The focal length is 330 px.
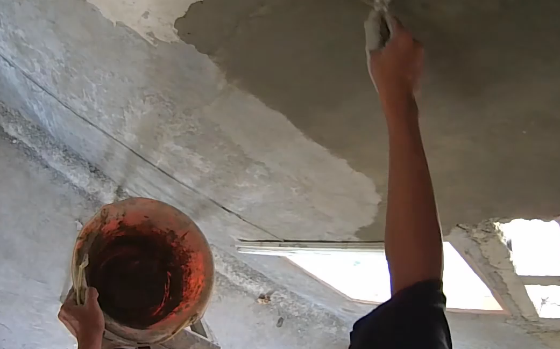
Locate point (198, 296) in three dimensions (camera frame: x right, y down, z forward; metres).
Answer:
(-0.164, 0.251, 0.634)

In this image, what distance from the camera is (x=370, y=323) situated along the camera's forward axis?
1.267 ft

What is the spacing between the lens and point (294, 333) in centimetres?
292.3

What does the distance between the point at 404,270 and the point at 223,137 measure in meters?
0.765

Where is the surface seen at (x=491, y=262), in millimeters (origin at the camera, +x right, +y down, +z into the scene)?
(742, 279, 944)

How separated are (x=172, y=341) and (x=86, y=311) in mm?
323

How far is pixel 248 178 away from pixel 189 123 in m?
0.303

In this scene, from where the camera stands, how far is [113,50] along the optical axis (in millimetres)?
822

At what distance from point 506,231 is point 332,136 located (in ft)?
1.978

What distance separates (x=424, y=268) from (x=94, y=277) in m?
0.694

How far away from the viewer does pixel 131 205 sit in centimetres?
62.0

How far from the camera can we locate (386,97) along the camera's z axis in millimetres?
391

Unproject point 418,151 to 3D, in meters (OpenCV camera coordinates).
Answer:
(0.173, -0.030, 0.388)

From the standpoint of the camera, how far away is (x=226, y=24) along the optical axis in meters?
0.609

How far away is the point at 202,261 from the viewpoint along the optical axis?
682 mm

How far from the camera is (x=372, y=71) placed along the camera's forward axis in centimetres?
39.9

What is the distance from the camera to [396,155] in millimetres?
400

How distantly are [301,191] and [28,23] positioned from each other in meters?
1.137
